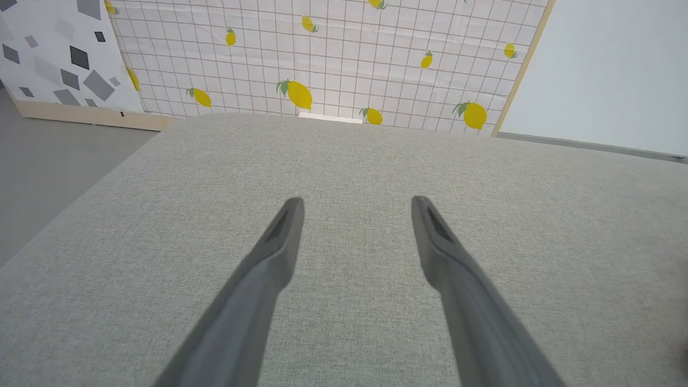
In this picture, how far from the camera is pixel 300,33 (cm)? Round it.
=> About 74 centimetres.
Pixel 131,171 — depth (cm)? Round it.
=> Approximately 31 centimetres.
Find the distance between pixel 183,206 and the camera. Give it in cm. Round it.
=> Roughly 26 centimetres.
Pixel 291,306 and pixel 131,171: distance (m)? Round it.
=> Around 0.25 metres, point to point.
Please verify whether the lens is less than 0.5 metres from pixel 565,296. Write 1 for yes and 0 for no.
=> 1
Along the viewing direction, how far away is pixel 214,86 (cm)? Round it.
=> I'd estimate 85 centimetres.
